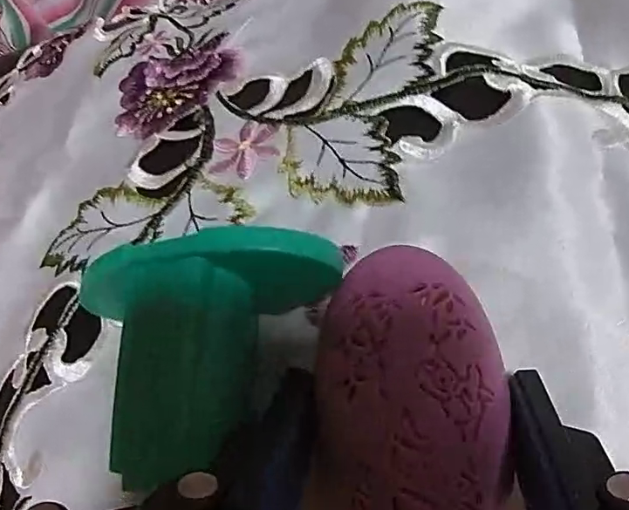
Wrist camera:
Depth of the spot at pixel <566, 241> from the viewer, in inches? 5.4in
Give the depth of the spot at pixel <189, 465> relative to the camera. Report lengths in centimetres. 10.8cm
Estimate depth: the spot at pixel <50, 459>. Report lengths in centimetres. 14.3cm
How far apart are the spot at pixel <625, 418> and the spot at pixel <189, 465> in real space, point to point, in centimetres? 10.1cm
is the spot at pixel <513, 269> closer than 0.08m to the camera No
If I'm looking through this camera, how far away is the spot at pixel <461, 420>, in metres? 0.095m
